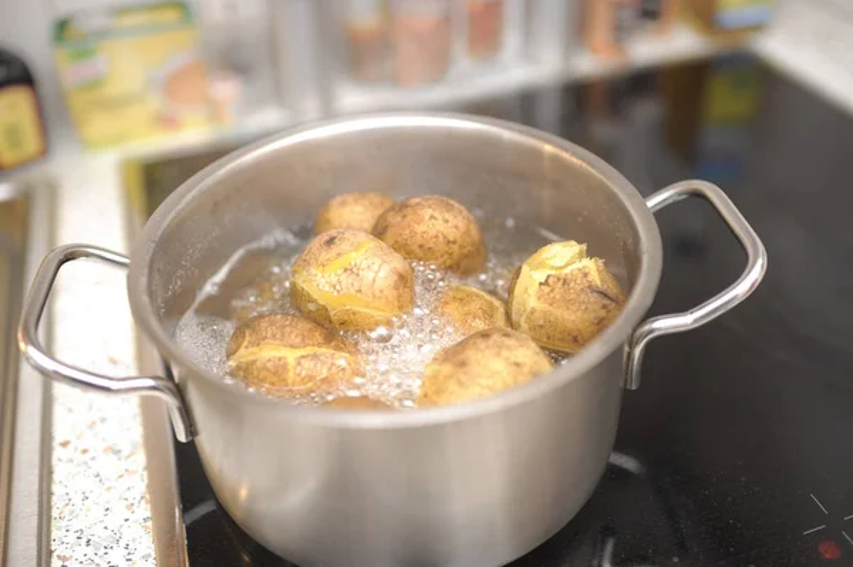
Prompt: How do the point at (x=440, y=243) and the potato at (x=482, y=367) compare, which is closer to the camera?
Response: The potato at (x=482, y=367)

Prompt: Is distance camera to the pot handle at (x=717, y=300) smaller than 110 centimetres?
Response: Yes

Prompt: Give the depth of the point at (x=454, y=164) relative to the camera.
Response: 66 centimetres

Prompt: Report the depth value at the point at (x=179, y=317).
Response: 62 centimetres

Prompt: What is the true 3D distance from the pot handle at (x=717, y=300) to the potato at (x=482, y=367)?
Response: 10 centimetres

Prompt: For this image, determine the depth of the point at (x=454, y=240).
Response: 60 centimetres

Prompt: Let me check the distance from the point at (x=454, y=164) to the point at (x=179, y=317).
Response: 16 centimetres

